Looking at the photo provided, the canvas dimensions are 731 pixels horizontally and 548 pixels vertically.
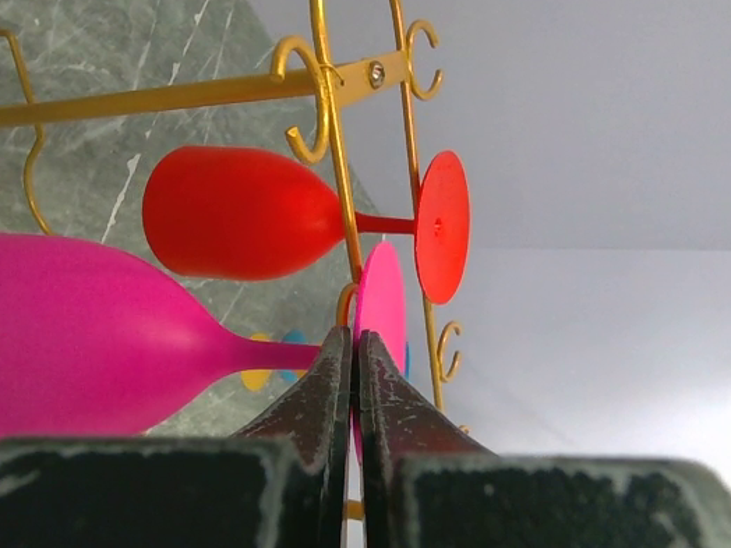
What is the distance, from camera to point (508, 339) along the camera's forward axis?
3.204ft

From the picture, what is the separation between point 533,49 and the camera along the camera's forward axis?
0.641 m

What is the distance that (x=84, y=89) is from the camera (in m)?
0.463

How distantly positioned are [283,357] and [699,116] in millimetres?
691

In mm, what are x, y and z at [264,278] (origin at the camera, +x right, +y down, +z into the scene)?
(-66, 3, 354)

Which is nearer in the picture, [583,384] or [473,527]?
[473,527]

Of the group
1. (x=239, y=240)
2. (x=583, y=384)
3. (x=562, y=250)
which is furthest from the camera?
(x=562, y=250)

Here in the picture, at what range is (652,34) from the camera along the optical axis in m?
0.582

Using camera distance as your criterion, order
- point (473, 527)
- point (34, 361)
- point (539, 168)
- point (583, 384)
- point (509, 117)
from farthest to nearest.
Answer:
point (583, 384)
point (539, 168)
point (509, 117)
point (34, 361)
point (473, 527)

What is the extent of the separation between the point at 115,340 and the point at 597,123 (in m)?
0.709

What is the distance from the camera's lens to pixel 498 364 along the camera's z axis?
37.98 inches

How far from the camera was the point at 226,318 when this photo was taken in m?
0.650

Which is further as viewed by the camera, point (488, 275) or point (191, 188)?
point (488, 275)

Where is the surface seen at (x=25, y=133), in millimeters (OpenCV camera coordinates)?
(-263, -109, 416)

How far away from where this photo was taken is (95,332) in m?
0.170

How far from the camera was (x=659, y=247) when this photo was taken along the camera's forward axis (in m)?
0.949

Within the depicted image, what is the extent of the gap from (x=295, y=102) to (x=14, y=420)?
678mm

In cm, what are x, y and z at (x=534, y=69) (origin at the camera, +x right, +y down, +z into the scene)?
(20.8, -25.2, 66.7)

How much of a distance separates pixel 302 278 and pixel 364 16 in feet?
1.206

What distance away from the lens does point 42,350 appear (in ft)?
0.545

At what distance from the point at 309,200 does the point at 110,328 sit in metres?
0.161

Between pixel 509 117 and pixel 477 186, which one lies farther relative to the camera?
pixel 477 186

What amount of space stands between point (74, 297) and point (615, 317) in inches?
36.21
